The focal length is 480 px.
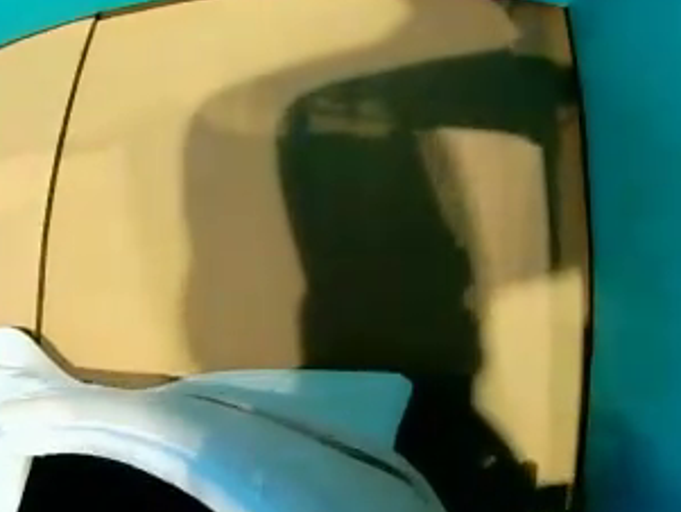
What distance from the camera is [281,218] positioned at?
0.165m

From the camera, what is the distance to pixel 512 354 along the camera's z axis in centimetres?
14.8

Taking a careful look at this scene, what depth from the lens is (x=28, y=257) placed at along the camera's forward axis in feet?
0.573

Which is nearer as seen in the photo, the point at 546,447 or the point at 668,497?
the point at 668,497

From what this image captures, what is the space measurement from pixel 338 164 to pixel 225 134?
0.148 ft

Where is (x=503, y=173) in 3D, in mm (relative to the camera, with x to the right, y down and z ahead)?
(56, -30, 160)

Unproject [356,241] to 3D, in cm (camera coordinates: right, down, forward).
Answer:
(0.5, -0.5, 16.1)

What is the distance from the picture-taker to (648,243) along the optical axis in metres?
0.114

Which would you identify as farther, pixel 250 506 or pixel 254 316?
pixel 254 316

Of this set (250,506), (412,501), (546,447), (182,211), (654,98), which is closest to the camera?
(250,506)

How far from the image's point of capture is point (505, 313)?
0.496ft

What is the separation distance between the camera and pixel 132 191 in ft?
0.570

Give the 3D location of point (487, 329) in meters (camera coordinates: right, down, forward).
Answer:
(0.048, 0.024, 0.151)

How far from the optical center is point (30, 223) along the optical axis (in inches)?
6.98

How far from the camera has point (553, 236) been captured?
0.155 meters

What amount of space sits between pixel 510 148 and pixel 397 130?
0.134 ft

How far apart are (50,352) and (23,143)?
9.9 centimetres

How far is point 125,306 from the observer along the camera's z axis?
165 millimetres

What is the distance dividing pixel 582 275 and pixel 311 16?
0.476 ft

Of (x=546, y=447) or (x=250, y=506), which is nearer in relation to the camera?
(x=250, y=506)

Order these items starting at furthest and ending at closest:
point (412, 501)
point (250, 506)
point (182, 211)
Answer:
point (182, 211), point (412, 501), point (250, 506)

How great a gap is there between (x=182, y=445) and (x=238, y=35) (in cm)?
16.7

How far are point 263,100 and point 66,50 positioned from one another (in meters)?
0.117
